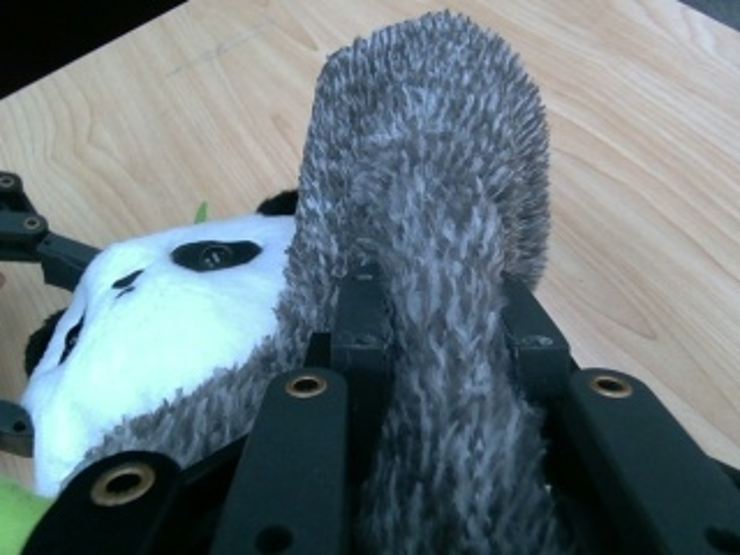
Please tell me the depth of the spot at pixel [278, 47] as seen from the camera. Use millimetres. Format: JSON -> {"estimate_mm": 351}
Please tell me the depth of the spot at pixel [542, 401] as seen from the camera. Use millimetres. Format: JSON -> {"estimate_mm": 76}
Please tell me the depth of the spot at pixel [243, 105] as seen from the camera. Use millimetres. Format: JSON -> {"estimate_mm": 328}
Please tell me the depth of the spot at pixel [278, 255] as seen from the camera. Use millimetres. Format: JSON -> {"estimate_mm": 151}
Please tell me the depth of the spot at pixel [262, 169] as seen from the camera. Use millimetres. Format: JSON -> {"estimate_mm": 298}
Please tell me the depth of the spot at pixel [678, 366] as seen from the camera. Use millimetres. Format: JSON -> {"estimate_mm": 207}
